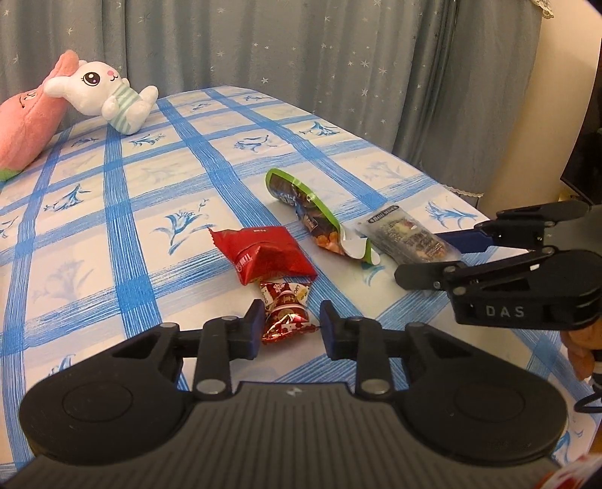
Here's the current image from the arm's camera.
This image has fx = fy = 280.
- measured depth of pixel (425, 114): 109.4 cm
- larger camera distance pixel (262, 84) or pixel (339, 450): Pixel (262, 84)
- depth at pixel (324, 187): 28.3 cm
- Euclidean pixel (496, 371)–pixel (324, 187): 24.5 cm
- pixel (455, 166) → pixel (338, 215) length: 105.9 cm
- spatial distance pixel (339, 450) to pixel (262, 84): 84.4 cm
